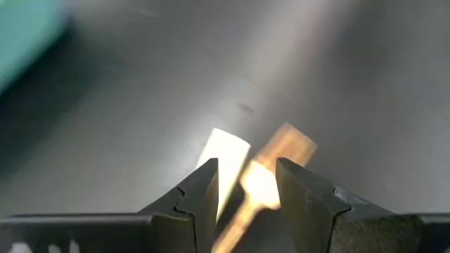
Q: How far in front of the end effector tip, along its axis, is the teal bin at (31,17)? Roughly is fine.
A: 7 cm
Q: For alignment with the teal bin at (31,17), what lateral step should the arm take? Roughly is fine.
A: 14 cm to the left
